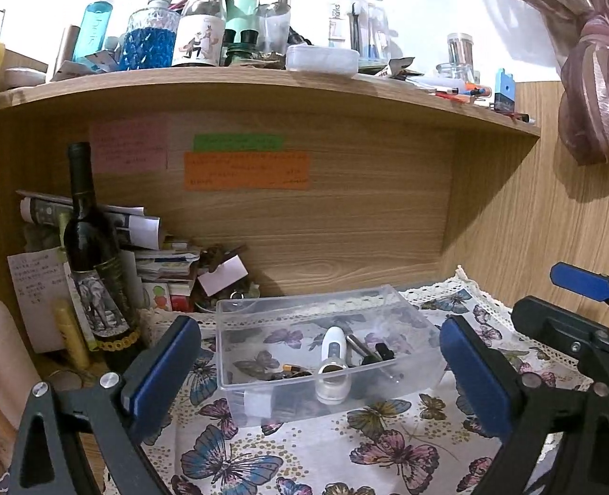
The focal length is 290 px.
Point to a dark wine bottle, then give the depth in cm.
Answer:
(94,257), 25.3 cm

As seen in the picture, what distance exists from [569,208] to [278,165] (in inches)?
18.58

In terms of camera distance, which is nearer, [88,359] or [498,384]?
[498,384]

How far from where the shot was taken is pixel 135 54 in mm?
205

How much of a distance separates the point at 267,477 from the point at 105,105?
0.441 m

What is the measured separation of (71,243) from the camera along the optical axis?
24.0 cm

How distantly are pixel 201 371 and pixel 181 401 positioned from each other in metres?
0.052

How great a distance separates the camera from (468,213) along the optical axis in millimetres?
516

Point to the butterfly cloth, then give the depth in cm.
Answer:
[302, 465], 22.1 cm

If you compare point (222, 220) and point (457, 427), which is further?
point (222, 220)

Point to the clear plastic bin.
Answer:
[321, 347]

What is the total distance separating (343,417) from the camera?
279 mm

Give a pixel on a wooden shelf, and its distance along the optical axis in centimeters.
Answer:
(274, 82), 22.5 centimeters

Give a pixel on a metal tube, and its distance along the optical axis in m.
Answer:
(361, 347), 0.396 m

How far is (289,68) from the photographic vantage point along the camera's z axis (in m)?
0.215

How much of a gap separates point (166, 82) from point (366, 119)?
1.190ft

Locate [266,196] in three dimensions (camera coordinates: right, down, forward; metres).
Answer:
(-0.063, -0.084, 0.476)

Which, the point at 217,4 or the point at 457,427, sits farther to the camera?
the point at 457,427

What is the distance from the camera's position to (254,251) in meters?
0.503

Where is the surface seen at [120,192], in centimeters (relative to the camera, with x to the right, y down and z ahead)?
(-30.4, -8.7, 40.2)

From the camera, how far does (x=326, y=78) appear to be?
0.232 m

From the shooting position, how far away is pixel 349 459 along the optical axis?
229 millimetres
